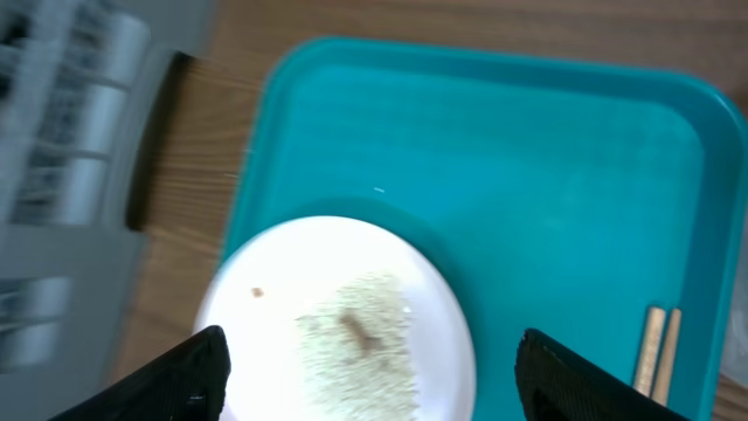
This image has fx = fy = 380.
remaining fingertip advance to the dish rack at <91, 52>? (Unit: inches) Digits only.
7.6

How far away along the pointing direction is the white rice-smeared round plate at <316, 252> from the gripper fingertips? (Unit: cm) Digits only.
15.2

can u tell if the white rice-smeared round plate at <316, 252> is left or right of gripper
left

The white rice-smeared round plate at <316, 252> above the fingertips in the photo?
Yep.

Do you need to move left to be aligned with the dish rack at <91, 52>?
Yep.

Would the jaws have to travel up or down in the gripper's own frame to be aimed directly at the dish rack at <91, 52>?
up

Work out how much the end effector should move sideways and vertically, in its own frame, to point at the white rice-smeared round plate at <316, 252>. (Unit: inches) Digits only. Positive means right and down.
-1.5, 2.5

